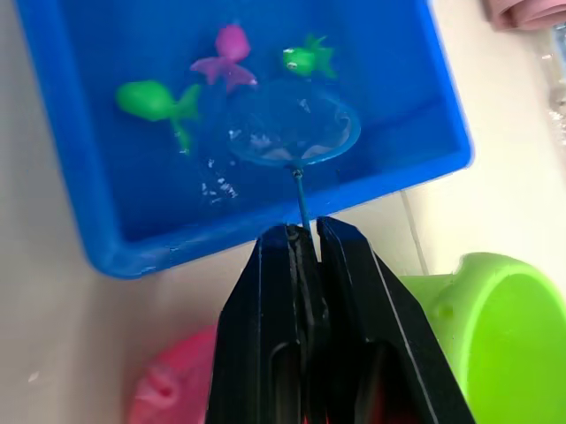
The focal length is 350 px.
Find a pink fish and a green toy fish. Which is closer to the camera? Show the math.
Pink fish: at (233, 46), depth ≈ 20.1 cm
Green toy fish: at (148, 101), depth ≈ 16.6 cm
Depths: 16.6 < 20.1
Closer: green toy fish
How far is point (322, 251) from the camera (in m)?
0.079
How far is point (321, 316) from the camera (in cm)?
6.2
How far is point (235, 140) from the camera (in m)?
0.174
